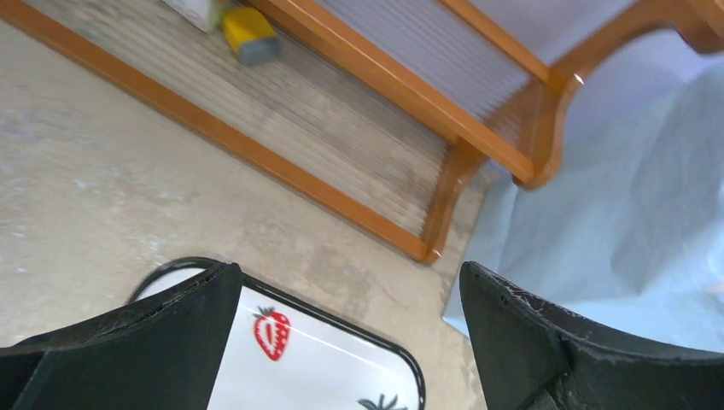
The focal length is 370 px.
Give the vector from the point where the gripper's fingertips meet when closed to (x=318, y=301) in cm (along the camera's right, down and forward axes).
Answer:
(-3.8, 6.1, 19.2)

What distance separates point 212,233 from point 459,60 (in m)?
0.294

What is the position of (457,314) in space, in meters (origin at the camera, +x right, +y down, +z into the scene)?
(0.098, 0.116, 0.402)

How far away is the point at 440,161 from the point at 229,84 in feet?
0.866

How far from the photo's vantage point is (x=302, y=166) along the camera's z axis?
37.7cm

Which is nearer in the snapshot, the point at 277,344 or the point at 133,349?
the point at 133,349

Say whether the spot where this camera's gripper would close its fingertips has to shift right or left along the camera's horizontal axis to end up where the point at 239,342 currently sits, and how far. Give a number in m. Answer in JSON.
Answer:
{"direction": "left", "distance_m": 0.096}

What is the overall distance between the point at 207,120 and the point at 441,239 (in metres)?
0.255

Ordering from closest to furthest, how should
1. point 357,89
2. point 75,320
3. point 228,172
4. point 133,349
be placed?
point 133,349, point 75,320, point 228,172, point 357,89

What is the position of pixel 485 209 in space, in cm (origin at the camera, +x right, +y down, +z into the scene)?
(15.0, 0.1, 46.6)

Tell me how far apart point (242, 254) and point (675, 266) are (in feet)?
1.032

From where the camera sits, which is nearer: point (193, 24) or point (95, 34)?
point (95, 34)

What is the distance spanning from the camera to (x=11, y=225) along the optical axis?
25.2 centimetres

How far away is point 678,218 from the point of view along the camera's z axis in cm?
23.8

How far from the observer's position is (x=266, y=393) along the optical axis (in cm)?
29.5

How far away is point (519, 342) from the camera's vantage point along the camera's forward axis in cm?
9.2

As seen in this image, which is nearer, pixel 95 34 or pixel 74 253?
pixel 74 253

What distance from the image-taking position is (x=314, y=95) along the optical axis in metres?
0.412

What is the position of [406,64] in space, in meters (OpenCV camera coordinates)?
(0.044, -0.160, 0.406)

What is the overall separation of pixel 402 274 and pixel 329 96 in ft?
0.708

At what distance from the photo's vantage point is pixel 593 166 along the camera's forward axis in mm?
354

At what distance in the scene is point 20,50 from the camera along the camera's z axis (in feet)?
0.942

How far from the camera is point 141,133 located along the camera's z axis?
12.24 inches

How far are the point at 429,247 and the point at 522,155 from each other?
0.135 metres

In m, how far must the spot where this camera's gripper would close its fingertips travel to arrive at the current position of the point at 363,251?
0.233

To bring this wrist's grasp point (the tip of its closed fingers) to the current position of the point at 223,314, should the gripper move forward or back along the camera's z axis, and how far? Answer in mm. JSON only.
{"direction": "back", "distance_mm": 19}

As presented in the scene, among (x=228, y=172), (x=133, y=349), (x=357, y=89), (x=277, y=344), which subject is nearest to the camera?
(x=133, y=349)
